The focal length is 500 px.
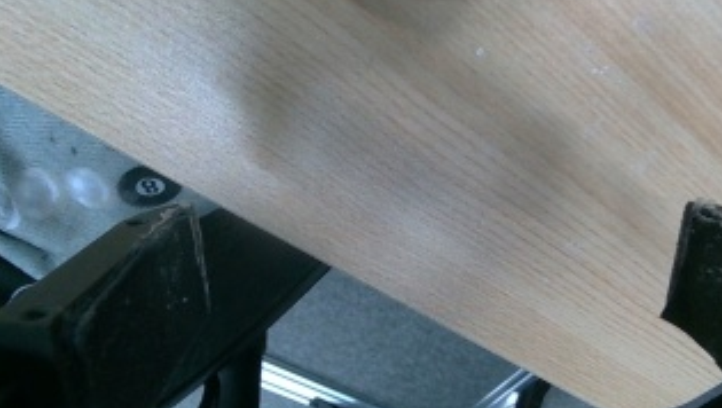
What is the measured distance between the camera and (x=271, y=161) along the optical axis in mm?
116

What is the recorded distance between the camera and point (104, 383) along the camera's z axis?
0.215ft

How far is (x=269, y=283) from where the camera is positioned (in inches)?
11.88

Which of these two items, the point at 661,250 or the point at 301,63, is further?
the point at 661,250

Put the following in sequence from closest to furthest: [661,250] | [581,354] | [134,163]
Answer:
1. [661,250]
2. [581,354]
3. [134,163]

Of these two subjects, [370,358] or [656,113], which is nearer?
[656,113]

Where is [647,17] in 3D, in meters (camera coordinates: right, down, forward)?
(0.057, -0.037, 0.094)

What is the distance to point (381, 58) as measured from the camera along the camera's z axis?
0.102 metres

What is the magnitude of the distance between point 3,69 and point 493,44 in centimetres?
10.0

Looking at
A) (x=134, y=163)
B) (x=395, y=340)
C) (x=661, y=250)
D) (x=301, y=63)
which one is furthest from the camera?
(x=395, y=340)

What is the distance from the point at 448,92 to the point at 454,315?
6.6 centimetres

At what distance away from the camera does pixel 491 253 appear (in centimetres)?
12.7

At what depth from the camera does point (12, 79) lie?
0.358ft

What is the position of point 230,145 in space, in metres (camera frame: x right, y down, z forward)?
(-0.029, -0.013, 0.115)

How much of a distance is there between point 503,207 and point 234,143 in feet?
0.211

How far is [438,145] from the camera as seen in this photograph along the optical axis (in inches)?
4.39

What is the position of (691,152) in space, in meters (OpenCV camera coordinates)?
(0.077, -0.012, 0.109)

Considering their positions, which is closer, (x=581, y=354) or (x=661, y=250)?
(x=661, y=250)

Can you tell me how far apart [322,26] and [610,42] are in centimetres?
5.8

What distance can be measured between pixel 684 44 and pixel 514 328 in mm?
86

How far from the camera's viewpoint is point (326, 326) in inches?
40.97

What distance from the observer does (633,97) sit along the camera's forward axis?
0.103 meters

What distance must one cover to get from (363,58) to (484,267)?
0.206 ft
